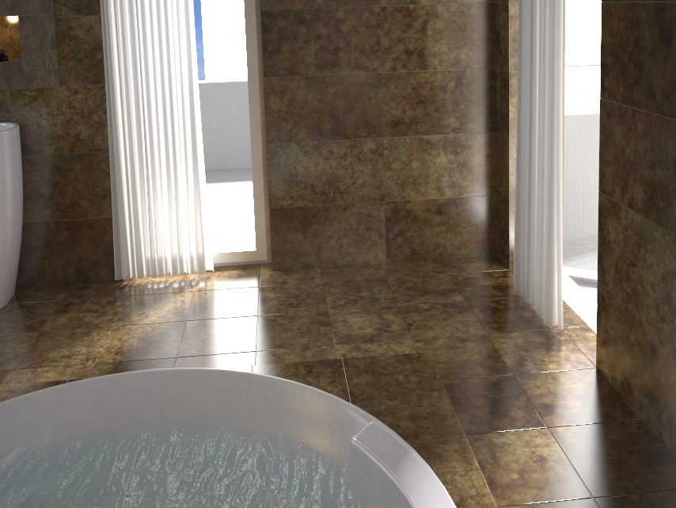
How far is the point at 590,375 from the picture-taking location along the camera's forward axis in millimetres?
2833

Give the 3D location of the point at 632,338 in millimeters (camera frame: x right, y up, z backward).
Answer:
(1030, -281, -2536)

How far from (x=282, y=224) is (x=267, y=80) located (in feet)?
2.61

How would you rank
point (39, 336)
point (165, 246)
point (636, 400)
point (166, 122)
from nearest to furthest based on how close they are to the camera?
point (636, 400), point (39, 336), point (166, 122), point (165, 246)

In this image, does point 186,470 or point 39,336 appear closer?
point 186,470

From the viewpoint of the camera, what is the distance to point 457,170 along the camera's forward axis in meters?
3.80

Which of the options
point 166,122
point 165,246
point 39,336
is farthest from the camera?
point 165,246

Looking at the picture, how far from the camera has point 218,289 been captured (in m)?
3.69

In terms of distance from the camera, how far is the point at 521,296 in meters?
3.45

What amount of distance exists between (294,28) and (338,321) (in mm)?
1483

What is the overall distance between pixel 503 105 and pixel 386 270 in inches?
42.9

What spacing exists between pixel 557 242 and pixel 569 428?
0.79m

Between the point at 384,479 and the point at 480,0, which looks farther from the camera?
the point at 480,0

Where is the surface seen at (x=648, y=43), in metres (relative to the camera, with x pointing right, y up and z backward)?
(1.00, 0.66, -2.11)

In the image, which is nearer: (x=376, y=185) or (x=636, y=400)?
(x=636, y=400)

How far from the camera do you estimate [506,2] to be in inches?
131

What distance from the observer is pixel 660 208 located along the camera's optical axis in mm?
2214

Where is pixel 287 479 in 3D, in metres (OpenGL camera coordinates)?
(-0.15, -0.64, -2.23)

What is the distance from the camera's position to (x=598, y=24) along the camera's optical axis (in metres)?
3.21

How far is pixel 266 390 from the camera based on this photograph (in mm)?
2473

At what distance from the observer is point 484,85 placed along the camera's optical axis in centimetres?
364

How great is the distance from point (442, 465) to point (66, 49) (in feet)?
8.63

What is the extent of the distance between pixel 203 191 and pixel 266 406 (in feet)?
5.13
